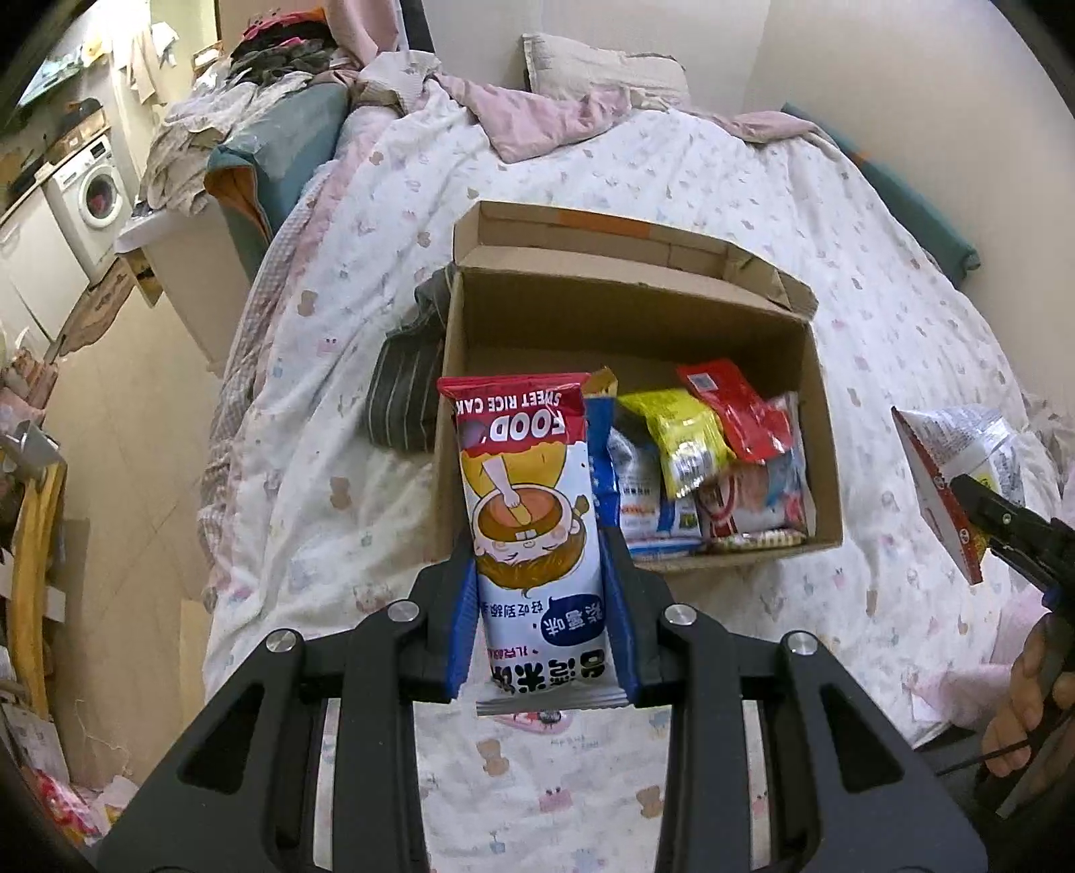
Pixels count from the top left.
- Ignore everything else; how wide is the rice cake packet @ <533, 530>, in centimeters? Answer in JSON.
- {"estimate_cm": 3}
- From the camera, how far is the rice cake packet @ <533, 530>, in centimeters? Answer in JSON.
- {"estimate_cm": 10}
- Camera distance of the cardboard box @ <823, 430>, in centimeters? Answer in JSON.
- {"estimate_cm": 27}
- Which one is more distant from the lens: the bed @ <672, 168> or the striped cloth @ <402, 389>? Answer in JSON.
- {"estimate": "bed"}
